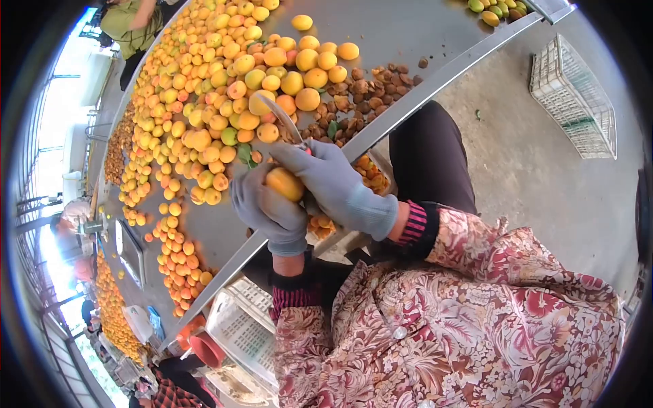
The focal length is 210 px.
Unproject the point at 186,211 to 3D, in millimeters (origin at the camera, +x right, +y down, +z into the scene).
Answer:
(-407, -17, 475)

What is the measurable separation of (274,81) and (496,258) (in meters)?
0.406

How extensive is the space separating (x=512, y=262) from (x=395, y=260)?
0.159 metres

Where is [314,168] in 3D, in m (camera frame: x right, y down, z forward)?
(-0.019, -0.046, 0.192)

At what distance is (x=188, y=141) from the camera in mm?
370

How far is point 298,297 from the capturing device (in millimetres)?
272

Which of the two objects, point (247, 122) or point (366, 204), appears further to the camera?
point (247, 122)

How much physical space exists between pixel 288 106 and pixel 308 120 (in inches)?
2.14

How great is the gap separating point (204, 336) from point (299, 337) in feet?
2.916

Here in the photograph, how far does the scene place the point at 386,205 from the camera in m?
0.193

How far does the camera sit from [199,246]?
50.7 centimetres

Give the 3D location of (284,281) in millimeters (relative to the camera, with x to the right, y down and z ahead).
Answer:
(-69, 88, 272)

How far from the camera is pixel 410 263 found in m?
0.246

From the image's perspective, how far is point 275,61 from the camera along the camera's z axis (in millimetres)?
290

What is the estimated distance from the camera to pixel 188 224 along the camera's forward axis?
0.515m

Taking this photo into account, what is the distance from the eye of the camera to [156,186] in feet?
1.708

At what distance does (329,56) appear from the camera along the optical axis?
287 millimetres

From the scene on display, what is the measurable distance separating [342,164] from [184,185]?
479 millimetres

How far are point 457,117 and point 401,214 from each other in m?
0.656
